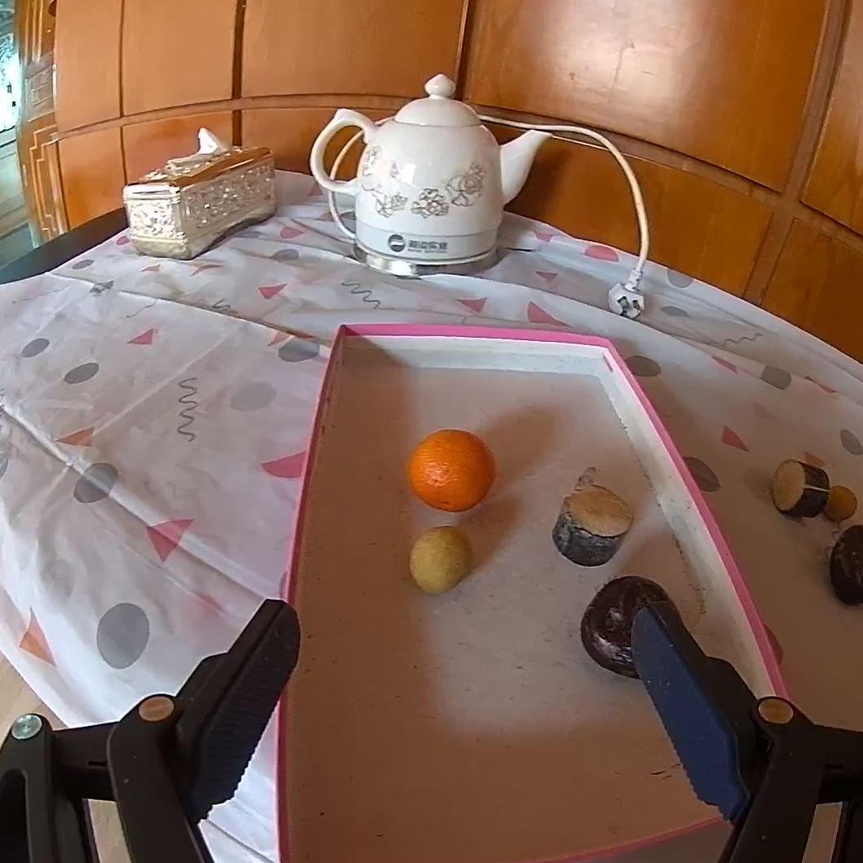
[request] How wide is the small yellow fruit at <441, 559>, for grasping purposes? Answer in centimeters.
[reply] approximately 2.8 cm
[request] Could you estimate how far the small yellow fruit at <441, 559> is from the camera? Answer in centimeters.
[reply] approximately 19.9 cm
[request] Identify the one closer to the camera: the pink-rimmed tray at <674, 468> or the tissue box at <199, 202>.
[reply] the pink-rimmed tray
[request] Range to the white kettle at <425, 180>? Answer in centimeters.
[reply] approximately 39.1 cm
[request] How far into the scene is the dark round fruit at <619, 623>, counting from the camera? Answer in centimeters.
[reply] approximately 18.3 cm
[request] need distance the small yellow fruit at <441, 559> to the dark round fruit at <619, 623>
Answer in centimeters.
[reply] approximately 7.6 cm
